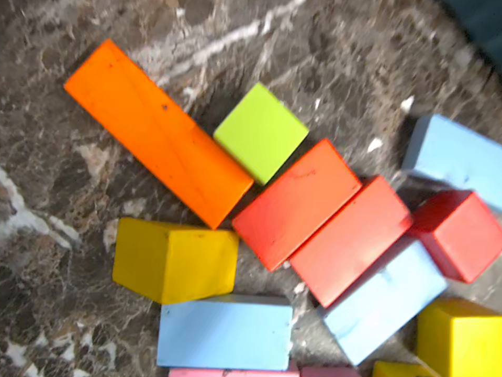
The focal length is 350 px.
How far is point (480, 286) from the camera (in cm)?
19.4
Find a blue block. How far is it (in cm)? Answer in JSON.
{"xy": [224, 333], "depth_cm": 16.0}
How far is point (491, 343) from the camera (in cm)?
16.3
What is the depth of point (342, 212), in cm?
16.9
